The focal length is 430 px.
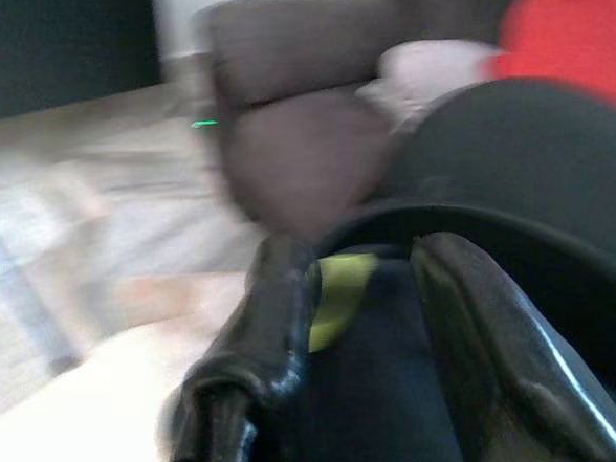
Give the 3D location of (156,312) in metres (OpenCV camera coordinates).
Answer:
(-0.355, 0.192, 0.999)

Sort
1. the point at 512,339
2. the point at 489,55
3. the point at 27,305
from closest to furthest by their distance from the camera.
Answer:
the point at 512,339 → the point at 489,55 → the point at 27,305

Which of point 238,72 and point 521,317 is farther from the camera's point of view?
point 238,72

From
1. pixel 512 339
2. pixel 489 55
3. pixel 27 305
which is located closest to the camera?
pixel 512 339

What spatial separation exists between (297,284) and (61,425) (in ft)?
3.143

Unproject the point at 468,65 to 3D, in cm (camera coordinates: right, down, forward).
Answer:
(31.0, -31.9, 80.3)

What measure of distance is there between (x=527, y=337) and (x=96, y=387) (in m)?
0.988

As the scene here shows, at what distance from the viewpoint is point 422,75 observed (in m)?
0.829

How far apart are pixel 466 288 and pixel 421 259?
0.019 metres

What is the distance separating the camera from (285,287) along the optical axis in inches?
2.90

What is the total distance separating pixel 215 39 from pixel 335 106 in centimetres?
29.2

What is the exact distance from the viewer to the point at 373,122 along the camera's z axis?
33.33 inches

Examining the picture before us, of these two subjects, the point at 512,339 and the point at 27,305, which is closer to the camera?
the point at 512,339

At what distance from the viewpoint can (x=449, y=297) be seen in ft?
0.248

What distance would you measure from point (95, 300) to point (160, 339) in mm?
199

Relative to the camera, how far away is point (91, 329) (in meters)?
0.959

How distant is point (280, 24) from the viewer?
87.4 centimetres

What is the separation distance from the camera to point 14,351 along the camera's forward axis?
2.986ft

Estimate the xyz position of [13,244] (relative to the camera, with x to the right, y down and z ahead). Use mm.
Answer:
(-758, 35, 1092)

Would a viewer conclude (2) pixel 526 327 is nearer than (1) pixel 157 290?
Yes

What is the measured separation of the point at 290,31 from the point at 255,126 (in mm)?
208

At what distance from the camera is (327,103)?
882mm

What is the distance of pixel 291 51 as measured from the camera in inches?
33.89
